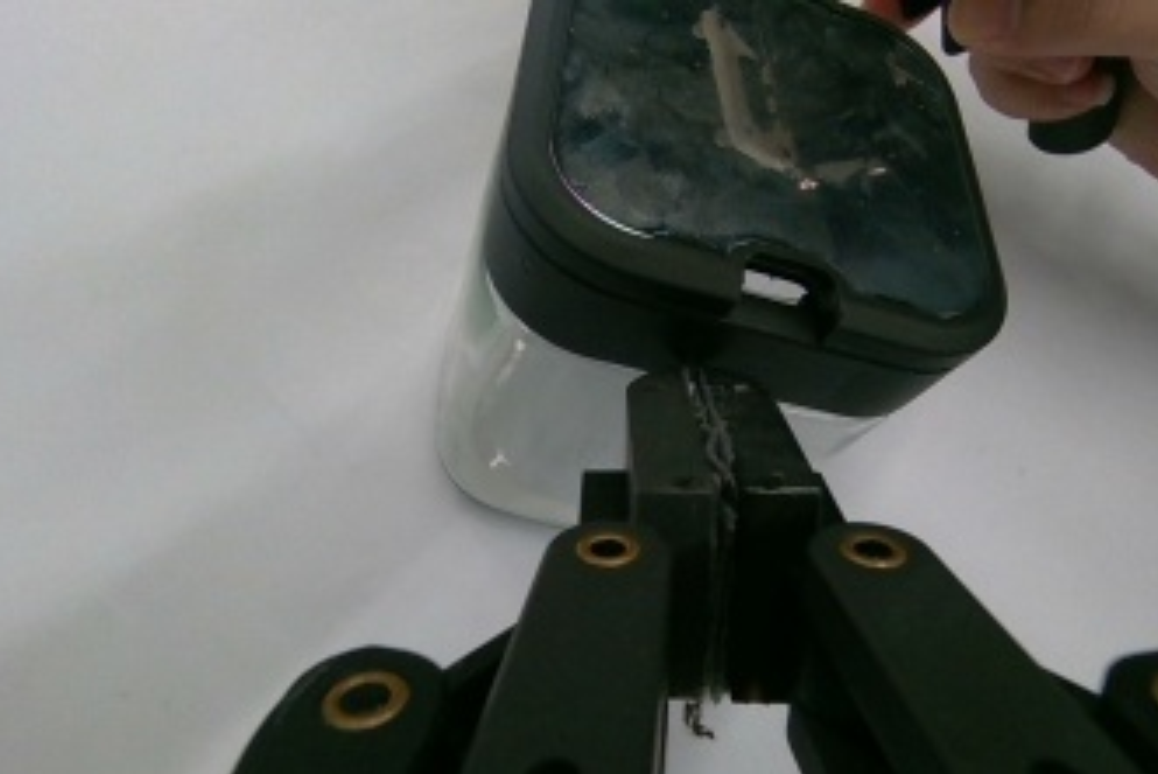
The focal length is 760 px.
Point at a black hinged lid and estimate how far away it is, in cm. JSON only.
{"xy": [736, 138], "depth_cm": 11.5}
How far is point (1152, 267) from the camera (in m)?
0.29
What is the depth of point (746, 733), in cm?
15.5
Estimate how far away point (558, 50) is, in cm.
10.0
